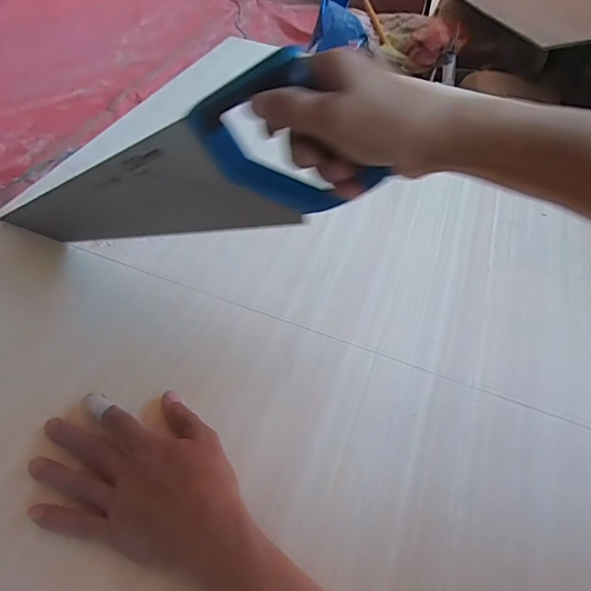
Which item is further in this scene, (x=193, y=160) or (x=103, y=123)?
(x=103, y=123)

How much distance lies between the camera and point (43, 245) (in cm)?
58.4

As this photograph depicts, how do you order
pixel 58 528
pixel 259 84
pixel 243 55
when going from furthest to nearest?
1. pixel 243 55
2. pixel 58 528
3. pixel 259 84

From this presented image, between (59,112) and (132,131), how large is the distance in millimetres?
1605

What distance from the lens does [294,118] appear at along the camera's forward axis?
319 mm

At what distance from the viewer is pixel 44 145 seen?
75.83 inches

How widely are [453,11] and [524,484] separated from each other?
2.071 metres

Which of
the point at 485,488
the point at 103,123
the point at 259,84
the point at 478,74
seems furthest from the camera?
the point at 103,123

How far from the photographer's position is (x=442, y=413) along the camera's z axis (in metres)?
0.483

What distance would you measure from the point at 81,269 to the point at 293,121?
375 mm

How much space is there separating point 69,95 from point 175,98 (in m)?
1.617

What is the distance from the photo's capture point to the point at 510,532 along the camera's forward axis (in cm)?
41.8

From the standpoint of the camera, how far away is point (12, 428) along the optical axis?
45.2 cm

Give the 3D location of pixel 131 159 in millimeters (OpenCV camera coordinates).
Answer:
(-161, -134, 439)

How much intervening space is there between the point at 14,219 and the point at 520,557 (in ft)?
2.241

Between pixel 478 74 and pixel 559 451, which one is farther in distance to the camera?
pixel 478 74

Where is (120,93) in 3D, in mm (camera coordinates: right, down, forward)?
(-869, -1003, 2208)

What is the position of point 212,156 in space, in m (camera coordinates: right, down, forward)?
(-0.074, -0.125, 0.403)

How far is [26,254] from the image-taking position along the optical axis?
563 mm

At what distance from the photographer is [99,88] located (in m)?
2.202

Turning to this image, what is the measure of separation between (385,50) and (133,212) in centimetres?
174.7

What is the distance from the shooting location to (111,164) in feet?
1.484

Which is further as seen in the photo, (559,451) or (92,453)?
(559,451)
